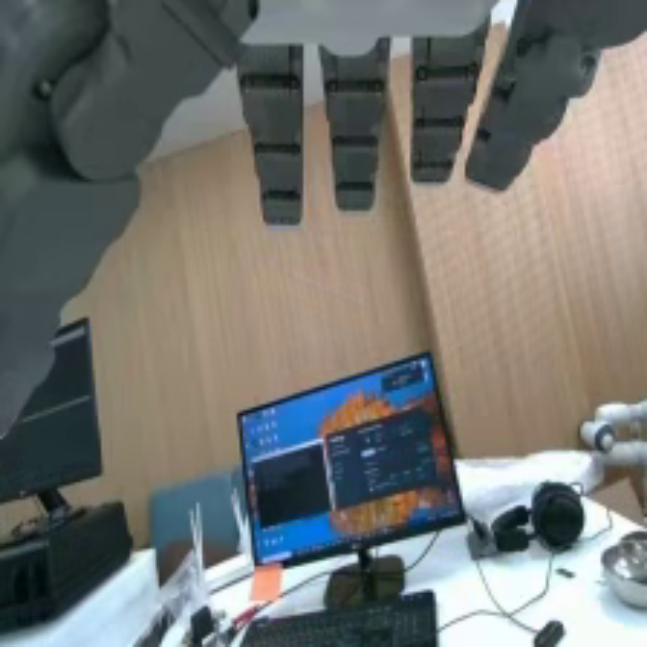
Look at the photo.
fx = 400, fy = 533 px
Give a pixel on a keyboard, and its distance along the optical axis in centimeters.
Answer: (345, 625), 85 cm
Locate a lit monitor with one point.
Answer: (350, 463)
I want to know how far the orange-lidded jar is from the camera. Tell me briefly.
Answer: There isn't an orange-lidded jar in this view.
